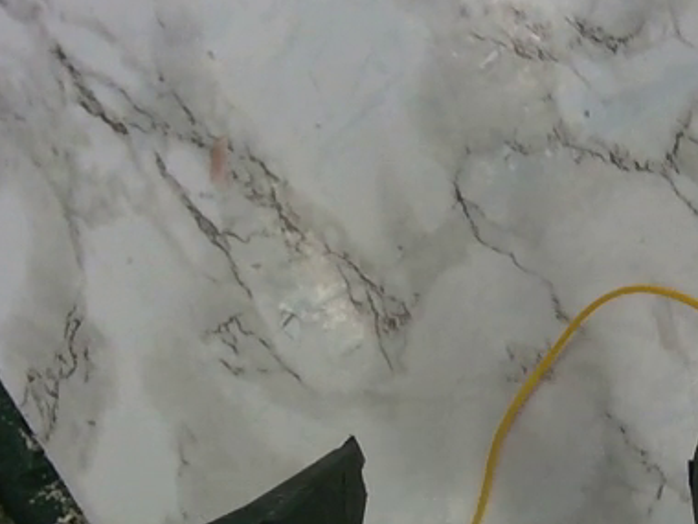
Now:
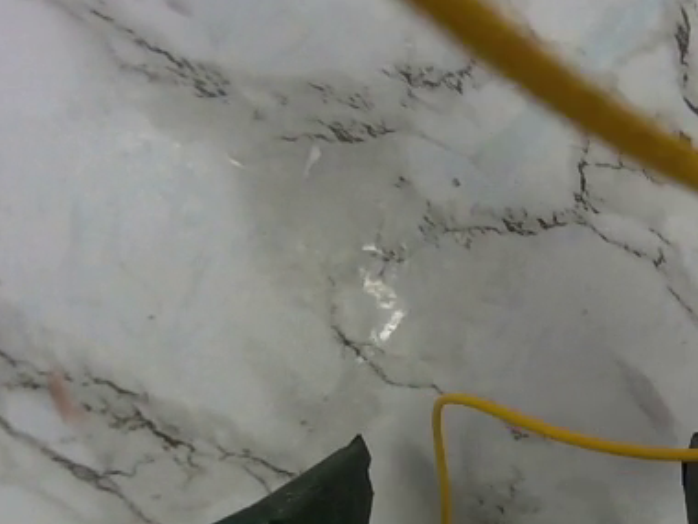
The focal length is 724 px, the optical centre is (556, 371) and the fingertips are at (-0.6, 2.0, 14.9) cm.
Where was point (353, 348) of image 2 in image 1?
[463, 205]
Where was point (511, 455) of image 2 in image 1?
[548, 328]
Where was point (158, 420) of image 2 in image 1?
[287, 205]
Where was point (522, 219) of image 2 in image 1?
[624, 157]
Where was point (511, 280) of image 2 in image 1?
[598, 197]
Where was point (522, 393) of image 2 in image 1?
[575, 284]
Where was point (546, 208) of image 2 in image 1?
[643, 155]
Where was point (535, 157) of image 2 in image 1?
[649, 117]
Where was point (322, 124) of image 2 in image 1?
[507, 36]
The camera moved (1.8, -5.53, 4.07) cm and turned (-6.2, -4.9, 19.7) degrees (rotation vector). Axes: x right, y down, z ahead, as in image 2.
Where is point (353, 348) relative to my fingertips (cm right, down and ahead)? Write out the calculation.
In image 1: (463, 205)
Lens distortion: small
With the camera's turn undone = (463, 205) rotated by (6.2, 4.9, -19.7) degrees = (458, 156)
Shift in y = 156 − 348 = -192 px
Pixels from centre = 156 − 371 = -215 px
Depth = (focal length × move down − pixels from centre × move ahead) / shift = (724 × (-5.53) − (-215) × 4.07) / (-192) = (-4003.72 − (-875.05)) / (-192) = -3128.67 / (-192) = 16.3 cm
Right of the camera = (x − centre x) × depth / focal length = (353 − 556) × 16.3 / 724 = -4.6 cm
Down from the camera = (y − centre y) × depth / focal length = (348 − 371) × 16.3 / 724 = -0.5 cm
From the fingertips = (right, down, depth) − fingertips = (-4.6, -0.5, 16.3) − (-0.6, 2.0, 14.9) = (-4.0, -2.5, 1.4) cm
Would the fingertips close on that exact spot? no
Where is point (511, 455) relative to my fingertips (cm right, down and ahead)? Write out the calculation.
In image 1: (548, 328)
Lens distortion: small
With the camera's turn undone = (548, 328) rotated by (6.2, 4.9, -19.7) degrees = (581, 245)
Shift in y = 245 − 455 = -210 px
Pixels from centre = 245 − 371 = -126 px
Depth = (focal length × move down − pixels from centre × move ahead) / shift = (724 × (-5.53) − (-126) × 4.07) / (-210) = (-4003.72 − (-512.82)) / (-210) = -3490.9 / (-210) = 16.6 cm
Right of the camera = (x − centre x) × depth / focal length = (511 − 556) × 16.6 / 724 = -1.0 cm
Down from the camera = (y − centre y) × depth / focal length = (455 − 371) × 16.6 / 724 = 1.9 cm
From the fingertips = (right, down, depth) − fingertips = (-1.0, 1.9, 16.6) − (-0.6, 2.0, 14.9) = (-0.4, -0.1, 1.7) cm
Would the fingertips close on that exact spot? maybe
